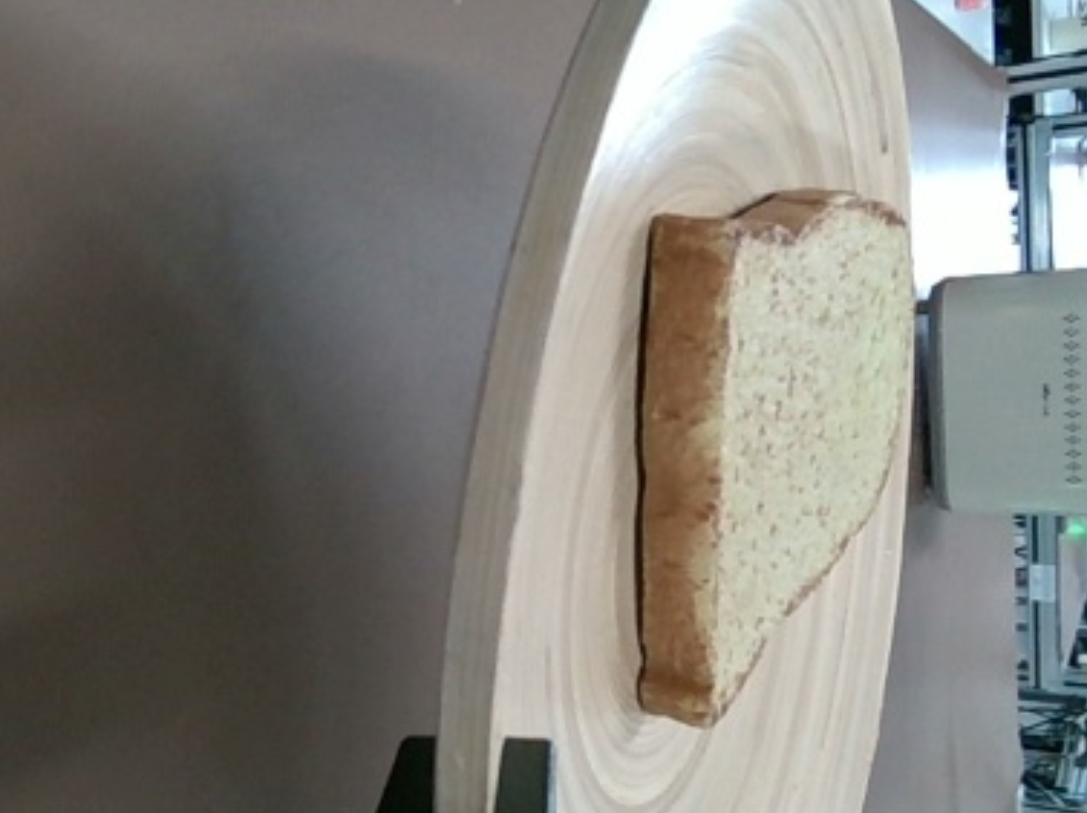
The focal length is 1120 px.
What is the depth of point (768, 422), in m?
0.256
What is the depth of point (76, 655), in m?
0.281
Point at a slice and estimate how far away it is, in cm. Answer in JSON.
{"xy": [768, 445], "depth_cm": 25.9}
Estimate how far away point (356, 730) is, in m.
0.375
